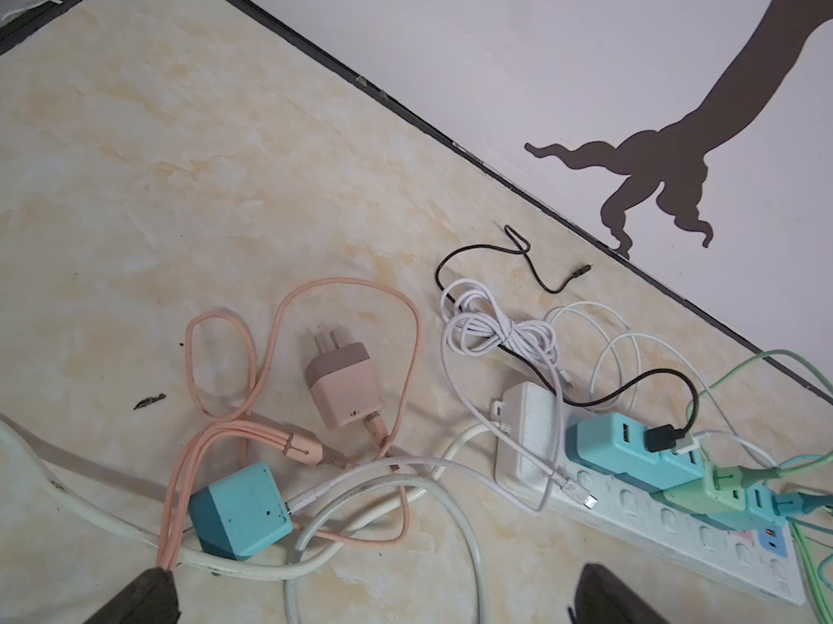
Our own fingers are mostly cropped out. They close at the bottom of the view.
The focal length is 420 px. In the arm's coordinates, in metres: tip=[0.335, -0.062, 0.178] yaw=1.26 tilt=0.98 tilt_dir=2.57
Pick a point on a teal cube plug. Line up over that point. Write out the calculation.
Teal cube plug: pixel (241, 510)
Spot straight below the gripper: (257, 586)
Offset right in the picture ≈ -0.017 m
Offset up in the picture ≈ 0.034 m
Picture right, in the arm's axes = (cos(yaw), sin(yaw)) = (cos(1.26), sin(1.26)) = (0.306, 0.952)
Picture up, in the arm's axes = (-sin(yaw), cos(yaw)) = (-0.952, 0.306)
Move = offset right · picture right + offset up · picture up = -0.017 · (0.306, 0.952) + 0.034 · (-0.952, 0.306) = (-0.038, -0.006) m
Target = tip + move = (0.335, -0.062) + (-0.038, -0.006) = (0.297, -0.068) m
Distance to move = √((-0.038)² + (-0.006)²) = 0.038 m
Lined up already (within 0.02 m)? 0.038 ≥ 0.02, so no
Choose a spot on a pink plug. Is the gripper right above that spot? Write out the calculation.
Pink plug: pixel (340, 386)
Spot straight below the gripper: (257, 586)
Offset right in the picture ≈ 0.036 m
Offset up in the picture ≈ 0.109 m
Picture right, in the arm's axes = (cos(yaw), sin(yaw)) = (cos(1.26), sin(1.26)) = (0.306, 0.952)
Picture up, in the arm's axes = (-sin(yaw), cos(yaw)) = (-0.952, 0.306)
Move = offset right · picture right + offset up · picture up = 0.036 · (0.306, 0.952) + 0.109 · (-0.952, 0.306) = (-0.093, 0.068) m
Target = tip + move = (0.335, -0.062) + (-0.093, 0.068) = (0.242, 0.006) m
Distance to move = √((-0.093)² + 0.068²) = 0.115 m
Lined up (within 0.02 m)? 0.115 ≥ 0.02, so no
